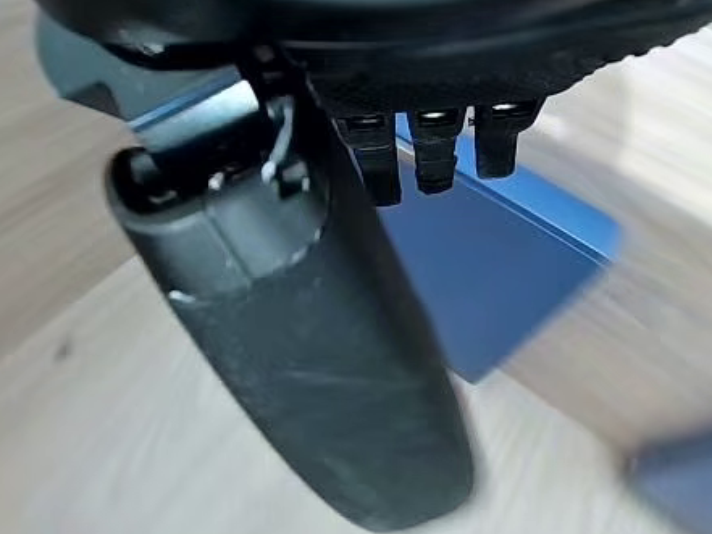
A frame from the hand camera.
Q: How far is point (x=315, y=334) from me, looking through this camera?
(A) 0.06 m (B) 0.01 m (C) 0.14 m (D) 0.03 m
A: (A) 0.06 m
Q: How far is point (x=104, y=63) from me, looking through this camera?
(A) 0.06 m (B) 0.03 m
A: (A) 0.06 m
Q: How far is point (x=683, y=417) from me, looking through this camera?
(A) 0.37 m (B) 0.08 m (C) 0.17 m
A: (A) 0.37 m
Q: How far is point (x=674, y=504) from me, looking through this camera?
(A) 0.82 m (B) 0.39 m
A: (B) 0.39 m
Q: How far is point (x=520, y=57) from me, looking through this camera?
(A) 0.03 m (B) 0.06 m (C) 0.13 m (D) 0.01 m
A: (B) 0.06 m
Q: How far is point (x=473, y=8) from me, looking through this camera?
(A) 0.05 m (B) 0.02 m (C) 0.03 m
A: (A) 0.05 m
Q: Estimate the distance between the camera and point (x=136, y=520).
(A) 0.76 m (B) 0.36 m
A: (B) 0.36 m
